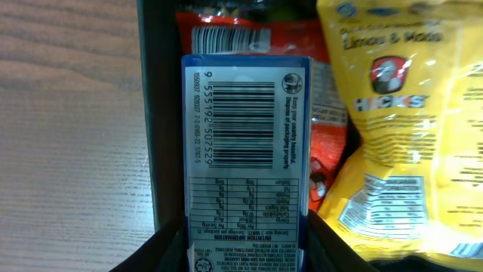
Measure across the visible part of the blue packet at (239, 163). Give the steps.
Real size ≈ 3.9 cm
Edges: (185, 163), (309, 163)
Size in the image = 309 - 185 = 124 px
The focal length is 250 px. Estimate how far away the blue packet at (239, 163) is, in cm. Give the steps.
Distance = focal length · real size / size in the image = 250 · 3.9 / 124 = 7.9 cm
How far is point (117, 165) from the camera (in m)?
0.185
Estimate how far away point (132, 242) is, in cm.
19.6
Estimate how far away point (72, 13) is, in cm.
16.6
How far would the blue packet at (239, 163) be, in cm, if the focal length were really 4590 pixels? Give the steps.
Distance = focal length · real size / size in the image = 4590 · 3.9 / 124 = 144.4 cm
